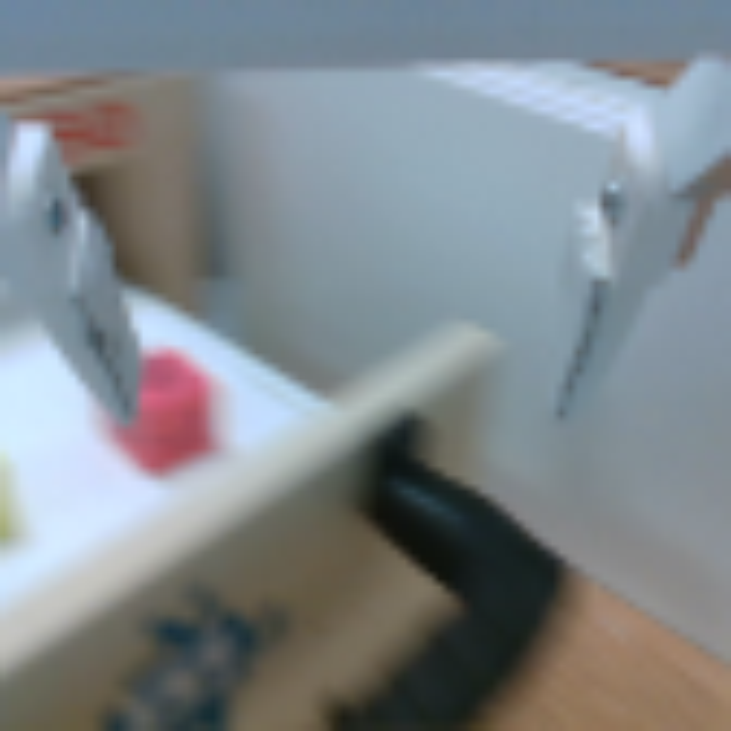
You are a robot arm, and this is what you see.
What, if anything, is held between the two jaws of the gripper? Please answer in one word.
Nothing
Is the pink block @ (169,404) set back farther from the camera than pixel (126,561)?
yes
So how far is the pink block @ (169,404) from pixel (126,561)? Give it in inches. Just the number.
4.5
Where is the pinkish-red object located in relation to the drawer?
The pinkish-red object is inside the open drawer.
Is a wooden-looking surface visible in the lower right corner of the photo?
Yes, a wooden-looking surface is visible there.
